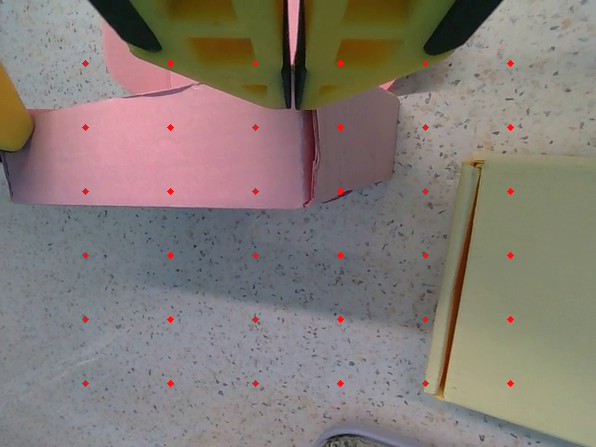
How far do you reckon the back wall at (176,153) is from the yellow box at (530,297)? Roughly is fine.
5 inches
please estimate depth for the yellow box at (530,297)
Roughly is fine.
5 inches
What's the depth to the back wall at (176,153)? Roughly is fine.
5 inches
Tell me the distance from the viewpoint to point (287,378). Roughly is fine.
9 inches
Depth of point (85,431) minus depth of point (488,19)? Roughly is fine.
8 inches
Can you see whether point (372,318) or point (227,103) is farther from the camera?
point (372,318)
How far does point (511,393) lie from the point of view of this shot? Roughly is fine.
6 inches
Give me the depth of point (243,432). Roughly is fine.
10 inches
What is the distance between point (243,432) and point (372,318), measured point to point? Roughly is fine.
6 inches
